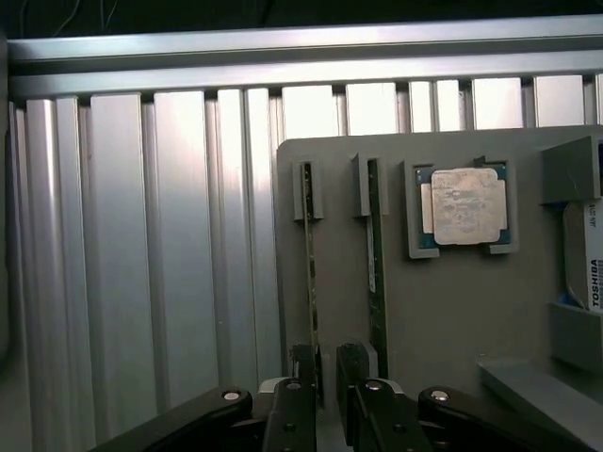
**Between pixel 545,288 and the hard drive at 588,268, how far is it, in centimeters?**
3.0

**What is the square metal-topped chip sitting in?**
It is sitting in a raised holder on the grey tray.

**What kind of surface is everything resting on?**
Everything rests on a shiny, ribbed metal surface.

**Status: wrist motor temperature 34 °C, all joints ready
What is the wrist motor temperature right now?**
34 °C

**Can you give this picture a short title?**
Gripper above computer parts

